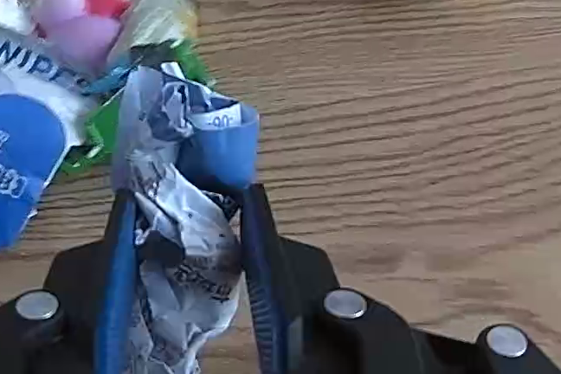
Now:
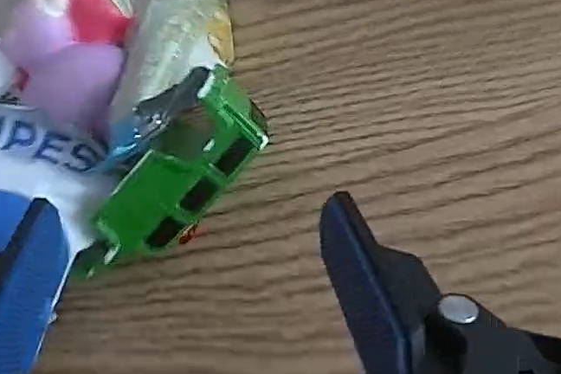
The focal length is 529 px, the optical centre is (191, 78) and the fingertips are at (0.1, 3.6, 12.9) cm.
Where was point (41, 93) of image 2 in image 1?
[58, 40]
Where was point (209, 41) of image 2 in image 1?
[182, 27]
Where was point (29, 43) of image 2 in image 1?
[51, 9]
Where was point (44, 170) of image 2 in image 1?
[56, 89]
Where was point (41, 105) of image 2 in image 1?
[59, 47]
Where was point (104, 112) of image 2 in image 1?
[102, 60]
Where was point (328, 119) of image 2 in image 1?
[254, 88]
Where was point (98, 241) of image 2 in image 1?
[86, 141]
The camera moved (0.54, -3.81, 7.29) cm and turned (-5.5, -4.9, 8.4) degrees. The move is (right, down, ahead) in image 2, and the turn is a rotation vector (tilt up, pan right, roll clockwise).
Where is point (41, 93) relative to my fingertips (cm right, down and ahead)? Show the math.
In image 1: (58, 40)
Lens distortion: small
Corrected for the turn = (58, 40) rotated by (5.5, 4.9, -8.4) degrees = (96, 6)
Shift in y = 6 - 93 = -87 px
Pixels from centre = 6 - 78 = -72 px
Depth = (focal length · move down - pixels from centre · move ahead) / shift = (529 · (-3.81) - (-72) · 7.29) / (-87) = (-2015.49 - (-524.88)) / (-87) = -1490.61 / (-87) = 17.1 cm
Right of the camera = (x - centre x) · depth / focal length = (41 - 191) · 17.1 / 529 = -4.8 cm
Down from the camera = (y - centre y) · depth / focal length = (93 - 78) · 17.1 / 529 = 0.5 cm
Offset = (right, down, depth) - fingertips = (-4.8, 0.5, 17.1) - (0.1, 3.6, 12.9) = (-4.9, -3.1, 4.2) cm
Between the fingers? no
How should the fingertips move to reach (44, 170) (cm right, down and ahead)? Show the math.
In image 1: (56, 89)
Lens distortion: small
Corrected for the turn = (56, 89) rotated by (5.5, 4.9, -8.4) degrees = (102, 55)
Shift in y = 55 - 170 = -115 px
Pixels from centre = 55 - 78 = -23 px
Depth = (focal length · move down - pixels from centre · move ahead) / shift = (529 · (-3.81) - (-23) · 7.29) / (-115) = (-2015.49 - (-167.67)) / (-115) = -1847.82 / (-115) = 16.1 cm
Right of the camera ≈ -4.6 cm
Down from the camera ≈ 2.9 cm
Offset = (right, down, depth) - fingertips = (-4.6, 2.9, 16.1) - (0.1, 3.6, 12.9) = (-4.7, -0.7, 3.2) cm
Between the fingers? no
